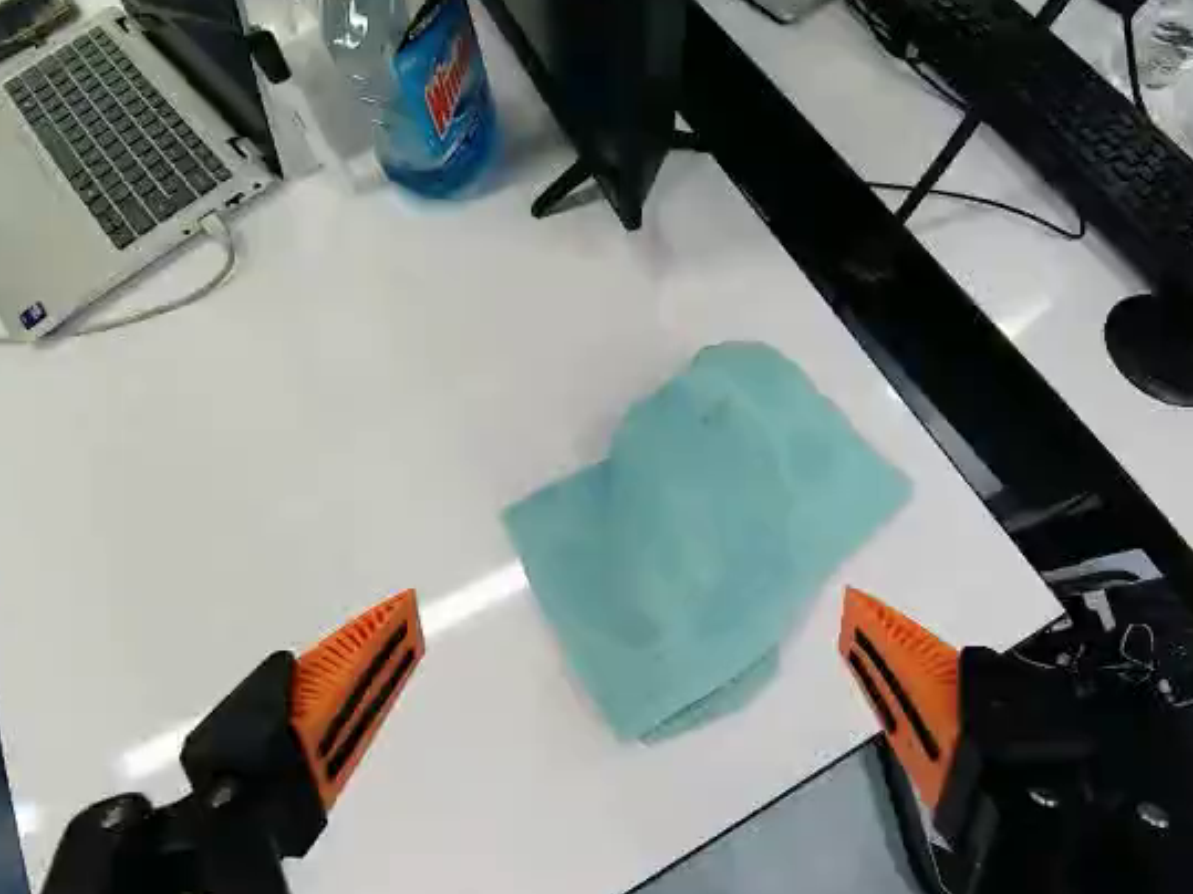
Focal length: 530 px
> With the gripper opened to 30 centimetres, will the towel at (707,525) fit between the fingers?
yes
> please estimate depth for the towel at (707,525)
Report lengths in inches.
12.5 inches
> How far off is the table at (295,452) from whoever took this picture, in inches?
13.9 inches
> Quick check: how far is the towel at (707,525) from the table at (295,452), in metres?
0.277 metres
